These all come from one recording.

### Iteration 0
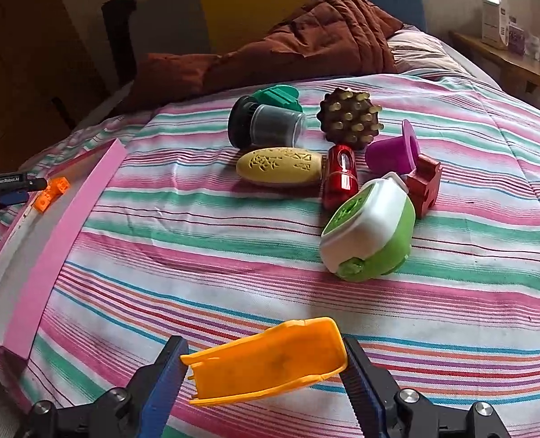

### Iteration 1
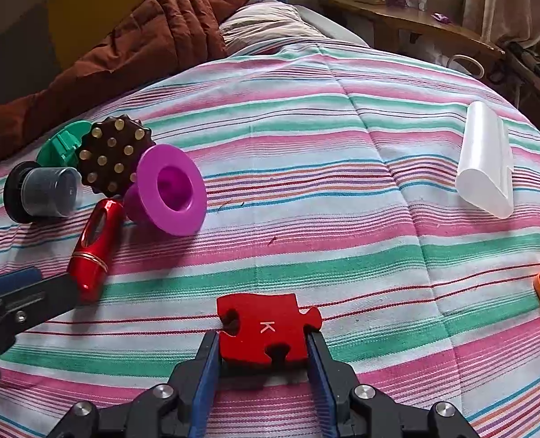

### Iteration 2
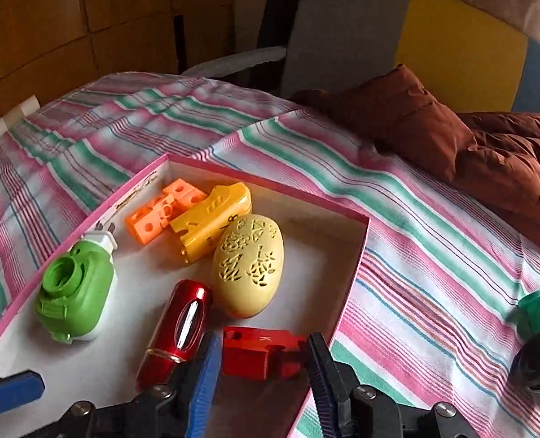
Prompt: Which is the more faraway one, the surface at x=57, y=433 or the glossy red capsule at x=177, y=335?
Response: Looks like the glossy red capsule at x=177, y=335.

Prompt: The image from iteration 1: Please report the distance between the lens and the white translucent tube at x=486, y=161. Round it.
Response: Close to 16 centimetres.

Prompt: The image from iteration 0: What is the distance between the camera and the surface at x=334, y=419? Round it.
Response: It's 10 centimetres away.

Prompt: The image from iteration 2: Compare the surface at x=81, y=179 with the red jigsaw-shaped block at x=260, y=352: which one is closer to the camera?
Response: The nearer one is the red jigsaw-shaped block at x=260, y=352.

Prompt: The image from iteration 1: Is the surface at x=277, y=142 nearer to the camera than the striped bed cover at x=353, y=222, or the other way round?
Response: The striped bed cover at x=353, y=222 is in front.

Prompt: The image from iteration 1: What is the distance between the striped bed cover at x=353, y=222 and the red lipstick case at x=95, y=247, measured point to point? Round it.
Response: 16 centimetres

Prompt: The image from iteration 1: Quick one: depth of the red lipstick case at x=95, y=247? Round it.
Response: About 14 centimetres from the camera.

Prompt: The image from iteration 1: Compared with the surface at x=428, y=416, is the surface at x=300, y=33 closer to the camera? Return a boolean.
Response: False

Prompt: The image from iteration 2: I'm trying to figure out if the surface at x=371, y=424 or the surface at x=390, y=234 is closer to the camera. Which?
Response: The surface at x=371, y=424, it seems.

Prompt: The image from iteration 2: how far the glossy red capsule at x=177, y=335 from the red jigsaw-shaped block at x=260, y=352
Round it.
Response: About 5 centimetres apart.

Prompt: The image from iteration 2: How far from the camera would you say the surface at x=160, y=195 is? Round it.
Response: Somewhere near 21 centimetres.

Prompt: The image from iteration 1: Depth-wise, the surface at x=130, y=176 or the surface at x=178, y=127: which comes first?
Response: The surface at x=130, y=176 is in front.

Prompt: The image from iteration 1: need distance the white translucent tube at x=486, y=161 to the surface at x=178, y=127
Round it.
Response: approx 27 centimetres

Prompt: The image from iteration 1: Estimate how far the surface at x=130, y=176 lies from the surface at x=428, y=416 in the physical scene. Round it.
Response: approx 22 centimetres

